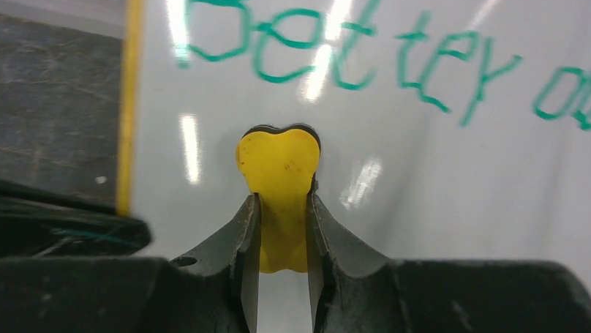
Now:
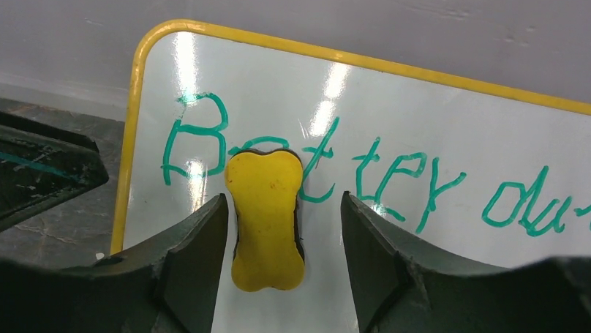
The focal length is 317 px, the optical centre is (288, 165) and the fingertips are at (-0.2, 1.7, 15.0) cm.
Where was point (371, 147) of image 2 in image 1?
[417, 23]
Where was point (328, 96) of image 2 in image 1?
out of view
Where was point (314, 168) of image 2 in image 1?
[353, 48]
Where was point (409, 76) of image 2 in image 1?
out of view
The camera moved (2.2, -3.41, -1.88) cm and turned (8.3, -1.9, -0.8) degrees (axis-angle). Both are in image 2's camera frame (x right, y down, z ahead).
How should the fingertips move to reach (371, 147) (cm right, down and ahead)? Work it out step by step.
Match in image 1: (417, 23)
Lens distortion: small
Corrected for the turn = (417, 23) rotated by (-8.3, 1.9, 0.8) degrees = (424, 75)
Shift in y = 75 − 147 = -72 px
Pixels from centre = 75 − 165 = -90 px
Depth = (focal length × move down − pixels from centre × move ahead) / shift = (317 × (-3.41) − (-90) × (-1.88)) / (-72) = (-1080.97 − 169.2) / (-72) = -1250.17 / (-72) = 17.4 cm
Right of the camera = (x − centre x) × depth / focal length = (371 − 288) × 17.4 / 317 = 4.6 cm
Down from the camera = (y − centre y) × depth / focal length = (147 − 165) × 17.4 / 317 = -1.0 cm
Offset = (right, down, depth) − fingertips = (4.6, -1.0, 17.4) − (-0.2, 1.7, 15.0) = (4.8, -2.7, 2.4) cm
If I closed now, would that point be between the fingertips? no
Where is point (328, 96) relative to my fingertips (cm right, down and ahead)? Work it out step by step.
Match in image 1: out of view, so can't triangulate
Depth ≈ 16.8 cm
Right of the camera = (x − centre x) × depth / focal length = (328 − 288) × 16.8 / 317 = 2.1 cm
Down from the camera = (y − centre y) × depth / focal length = (96 − 165) × 16.8 / 317 = -3.7 cm
Offset = (right, down, depth) − fingertips = (2.1, -3.7, 16.8) − (-0.2, 1.7, 15.0) = (2.3, -5.4, 1.8) cm
If I closed now, would that point be between the fingertips? no
